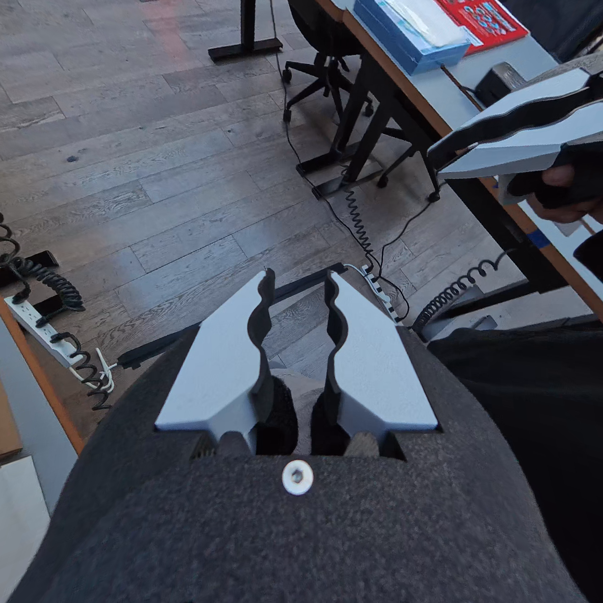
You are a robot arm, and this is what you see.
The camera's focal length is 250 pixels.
**Question:** What's the range from the camera to the spot at pixel (359, 153)?
**Answer:** 1.43 m

**Question:** The spot at pixel (166, 403) closer than 0.033 m to the lens? Yes or no?
**Answer:** no

**Question:** Is the distance from the camera to the spot at pixel (106, 31) greater than the distance to the spot at pixel (3, 246)? Yes or no?
**Answer:** yes

**Question:** Estimate how far the spot at pixel (364, 194) lies from the spot at pixel (3, 246) in the physical scene.
**Answer:** 1.85 m

**Question:** Would the spot at pixel (364, 194) be more than 2.6 m from the camera in this shot? Yes or no?
**Answer:** no

